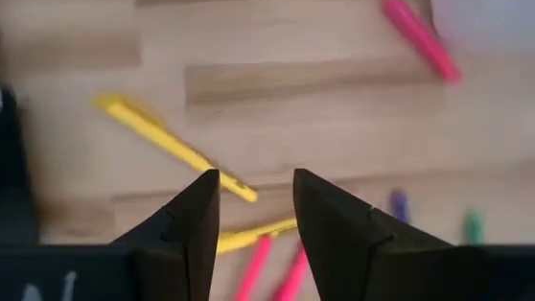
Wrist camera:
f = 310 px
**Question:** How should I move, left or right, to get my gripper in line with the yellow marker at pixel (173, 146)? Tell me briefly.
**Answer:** My answer: left.

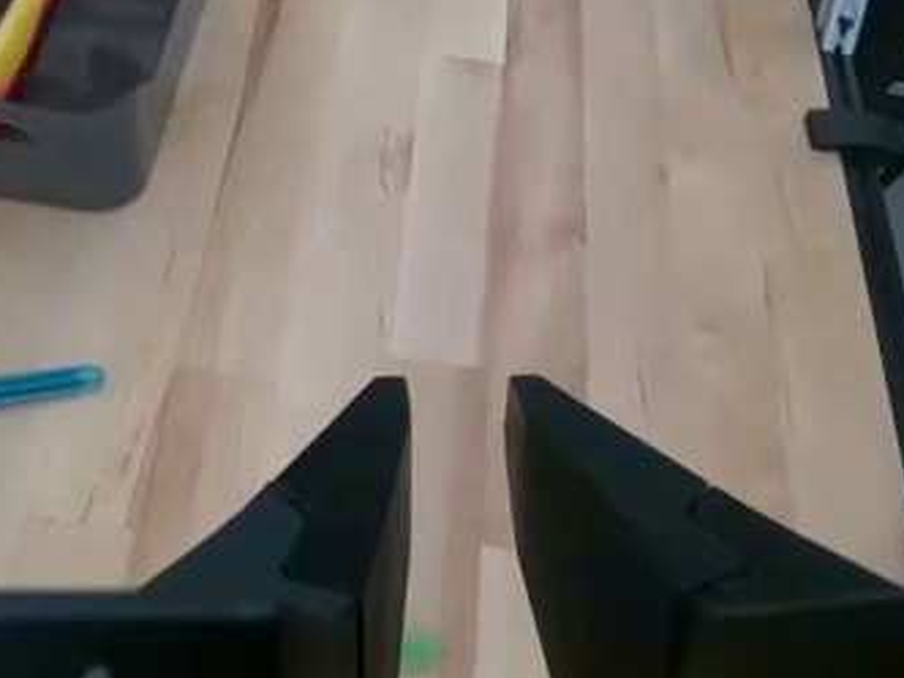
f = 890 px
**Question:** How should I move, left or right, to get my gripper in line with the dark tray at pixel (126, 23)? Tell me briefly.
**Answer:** My answer: left.

